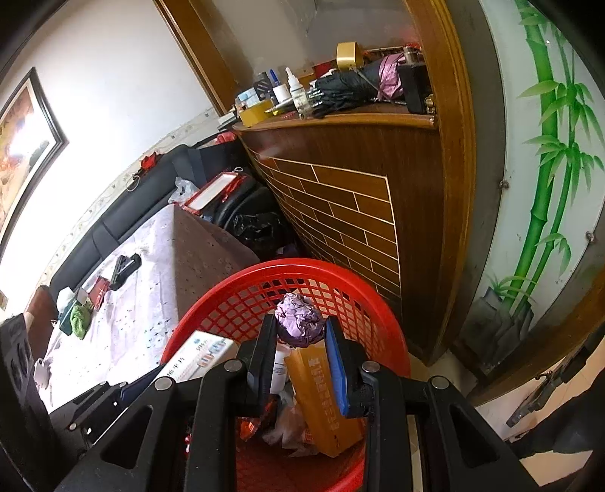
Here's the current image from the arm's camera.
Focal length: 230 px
Q: The orange box located at [325, 397] doesn't move. Which direction in the frame, up or down, does the crumpled purple wad have to travel to reach it?
A: down
Q: Would you say the crumpled purple wad is narrower than 5 cm? Answer yes or no.
A: yes
Q: Suppose the crumpled purple wad doesn't move. Would the orange box located at [325, 397] have to travel farther from the camera or closer to the camera to reach it?
A: closer
